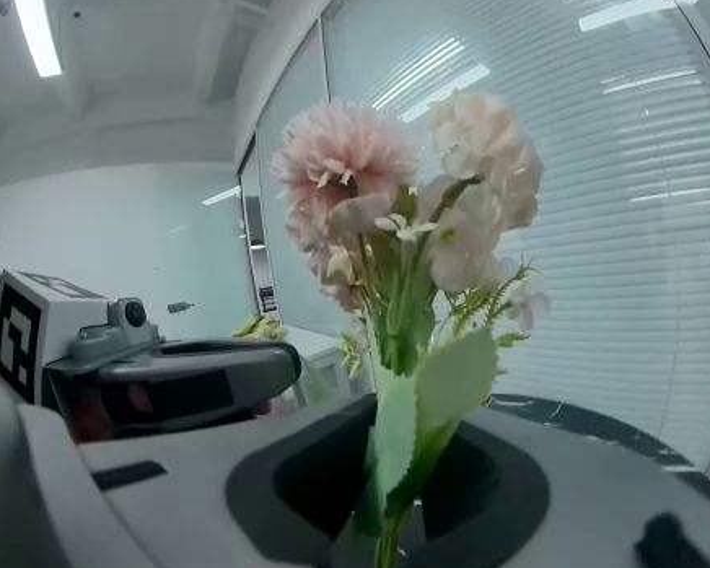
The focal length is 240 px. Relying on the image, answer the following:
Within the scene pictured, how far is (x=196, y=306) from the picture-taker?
2.338 metres

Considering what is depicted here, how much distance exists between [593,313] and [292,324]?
64.12 inches

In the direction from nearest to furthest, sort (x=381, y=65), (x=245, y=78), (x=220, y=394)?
(x=220, y=394) < (x=381, y=65) < (x=245, y=78)

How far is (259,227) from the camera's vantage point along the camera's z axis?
272.7 cm

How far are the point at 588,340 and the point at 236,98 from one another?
3.663 metres

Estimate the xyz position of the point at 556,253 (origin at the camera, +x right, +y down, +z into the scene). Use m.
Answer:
(0.406, -0.061, 0.398)

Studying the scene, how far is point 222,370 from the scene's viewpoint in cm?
10.7

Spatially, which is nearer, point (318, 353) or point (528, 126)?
point (528, 126)

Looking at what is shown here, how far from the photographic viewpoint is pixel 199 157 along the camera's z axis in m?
2.448

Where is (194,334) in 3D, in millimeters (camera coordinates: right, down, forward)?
(-1628, 512, 2305)

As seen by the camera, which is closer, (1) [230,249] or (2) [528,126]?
(2) [528,126]

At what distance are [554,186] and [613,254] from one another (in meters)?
0.179

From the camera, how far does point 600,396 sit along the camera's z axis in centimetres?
34.1

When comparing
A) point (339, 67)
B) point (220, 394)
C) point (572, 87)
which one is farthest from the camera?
point (339, 67)

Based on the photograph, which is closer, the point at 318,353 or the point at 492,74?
the point at 492,74

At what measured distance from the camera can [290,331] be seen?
4.982 feet

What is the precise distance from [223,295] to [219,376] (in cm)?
273.4

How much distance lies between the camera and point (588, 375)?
14.29 inches

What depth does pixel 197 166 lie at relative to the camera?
7.990 feet

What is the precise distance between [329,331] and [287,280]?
55.6cm

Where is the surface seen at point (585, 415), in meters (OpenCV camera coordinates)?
(0.444, 0.273, 0.328)

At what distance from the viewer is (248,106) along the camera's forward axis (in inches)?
78.28

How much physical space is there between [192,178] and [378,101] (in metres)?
2.581
